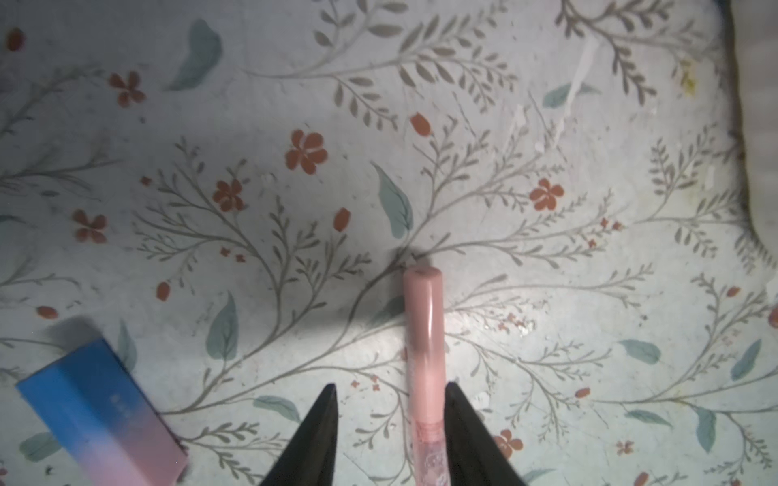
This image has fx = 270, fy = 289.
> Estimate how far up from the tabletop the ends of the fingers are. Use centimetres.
3.3 cm
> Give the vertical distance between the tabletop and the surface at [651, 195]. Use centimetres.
0.0 cm
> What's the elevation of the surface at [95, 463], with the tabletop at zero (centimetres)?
2.1 cm
